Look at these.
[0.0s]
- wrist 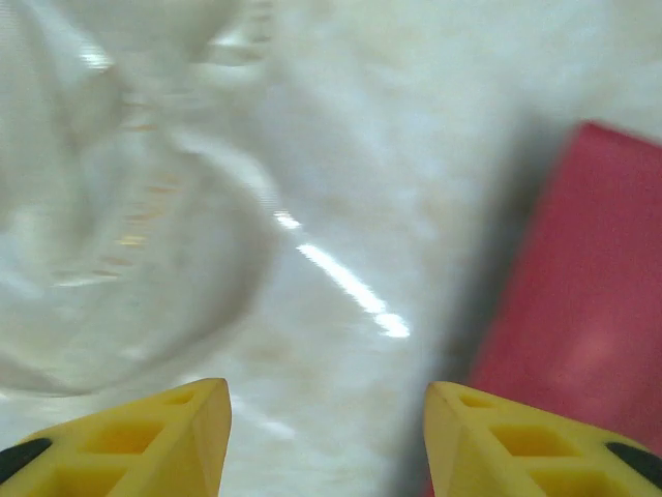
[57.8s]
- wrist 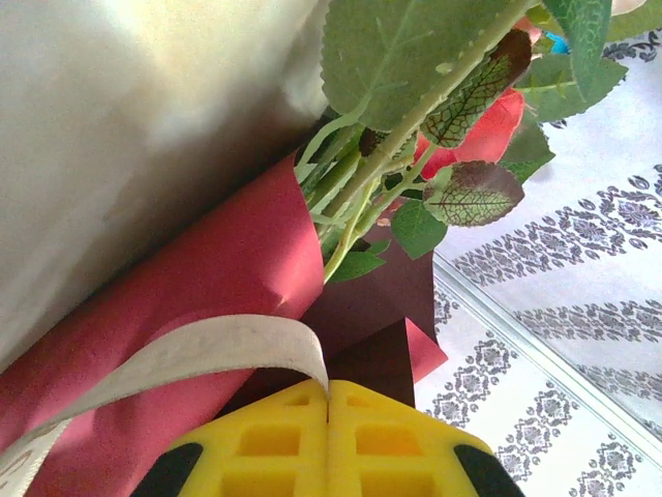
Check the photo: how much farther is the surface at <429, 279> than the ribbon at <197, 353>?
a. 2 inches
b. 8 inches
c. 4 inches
b
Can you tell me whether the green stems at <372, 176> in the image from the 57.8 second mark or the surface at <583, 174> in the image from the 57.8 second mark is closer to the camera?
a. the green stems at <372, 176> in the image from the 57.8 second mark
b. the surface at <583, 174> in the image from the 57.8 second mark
a
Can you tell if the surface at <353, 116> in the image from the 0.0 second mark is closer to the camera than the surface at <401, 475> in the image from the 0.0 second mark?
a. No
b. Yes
b
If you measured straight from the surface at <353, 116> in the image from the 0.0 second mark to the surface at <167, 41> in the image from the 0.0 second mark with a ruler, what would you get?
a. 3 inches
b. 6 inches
a
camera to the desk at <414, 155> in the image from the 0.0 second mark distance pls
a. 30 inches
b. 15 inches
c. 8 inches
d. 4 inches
c
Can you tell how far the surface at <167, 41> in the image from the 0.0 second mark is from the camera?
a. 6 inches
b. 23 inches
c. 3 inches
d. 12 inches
a
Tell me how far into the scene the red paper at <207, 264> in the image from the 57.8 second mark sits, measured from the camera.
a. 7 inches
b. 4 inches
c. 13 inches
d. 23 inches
b
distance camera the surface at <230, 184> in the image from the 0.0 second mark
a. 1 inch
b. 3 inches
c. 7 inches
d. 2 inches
c
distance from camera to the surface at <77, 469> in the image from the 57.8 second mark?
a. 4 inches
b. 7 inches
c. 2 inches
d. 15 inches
a
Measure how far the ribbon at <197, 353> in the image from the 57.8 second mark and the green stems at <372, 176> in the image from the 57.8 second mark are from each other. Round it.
2 inches
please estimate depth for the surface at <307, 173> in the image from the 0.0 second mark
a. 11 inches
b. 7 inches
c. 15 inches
b
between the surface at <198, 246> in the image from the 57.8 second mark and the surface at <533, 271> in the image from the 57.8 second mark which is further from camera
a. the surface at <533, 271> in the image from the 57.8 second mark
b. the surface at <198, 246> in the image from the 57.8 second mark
a
